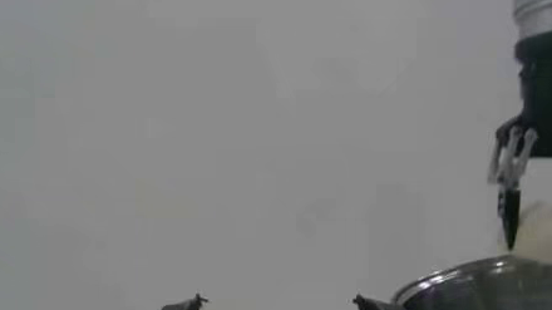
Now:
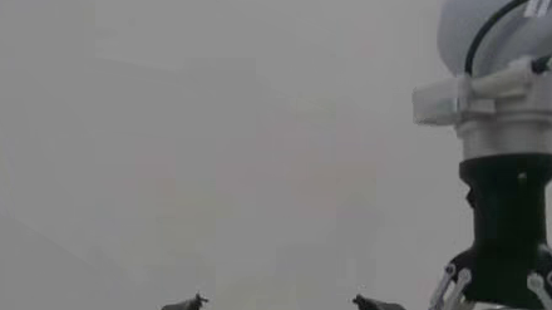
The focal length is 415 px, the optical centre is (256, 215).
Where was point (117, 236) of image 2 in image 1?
[120, 195]
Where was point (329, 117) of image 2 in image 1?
[329, 73]
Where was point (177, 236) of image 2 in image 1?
[179, 194]
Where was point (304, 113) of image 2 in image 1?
[304, 69]
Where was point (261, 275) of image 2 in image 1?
[263, 232]
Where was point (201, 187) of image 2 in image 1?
[202, 145]
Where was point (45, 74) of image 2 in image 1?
[41, 32]
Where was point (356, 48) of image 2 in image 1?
[358, 0]
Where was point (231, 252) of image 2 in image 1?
[233, 210]
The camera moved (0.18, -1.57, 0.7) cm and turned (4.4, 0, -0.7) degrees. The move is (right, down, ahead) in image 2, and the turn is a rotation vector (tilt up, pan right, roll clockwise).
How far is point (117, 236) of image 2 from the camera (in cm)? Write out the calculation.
In image 1: (120, 195)
Lens distortion: small
With the camera's turn undone = (120, 195) rotated by (-4.4, 0, 0.7) degrees = (120, 225)
Disparity in y = 225 - 236 = -11 px
Pixels from centre = 225 - 215 = 10 px
Depth = (focal length * move down - pixels from centre * move ahead) / disparity = (415 * (-1.57) - 10 * 0.7) / (-11) = (-651.55 - 7) / (-11) = -658.55 / (-11) = 59.9 cm
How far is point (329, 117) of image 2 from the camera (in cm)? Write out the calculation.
In image 1: (329, 73)
Lens distortion: small
With the camera's turn undone = (329, 73) rotated by (-4.4, 0, 0.7) degrees = (329, 109)
Disparity in y = 109 - 117 = -8 px, too small to triangulate
Depth by eye: about 62.8 cm
